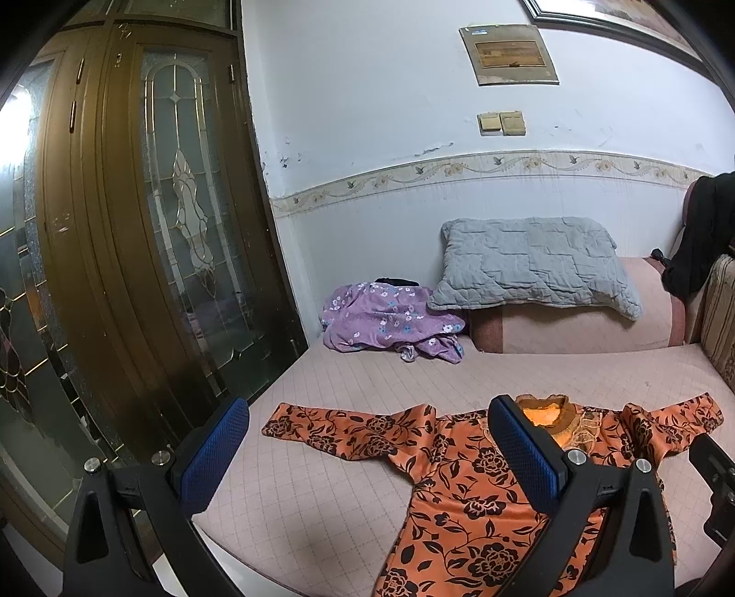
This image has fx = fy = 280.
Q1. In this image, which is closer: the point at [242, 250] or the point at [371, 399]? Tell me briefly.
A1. Pretty sure it's the point at [371, 399].

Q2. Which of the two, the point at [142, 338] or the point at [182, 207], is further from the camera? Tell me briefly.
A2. The point at [182, 207], by depth.

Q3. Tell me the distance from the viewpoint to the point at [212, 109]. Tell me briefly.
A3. About 836 mm.

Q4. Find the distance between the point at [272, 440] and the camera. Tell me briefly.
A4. Depth: 584 mm.

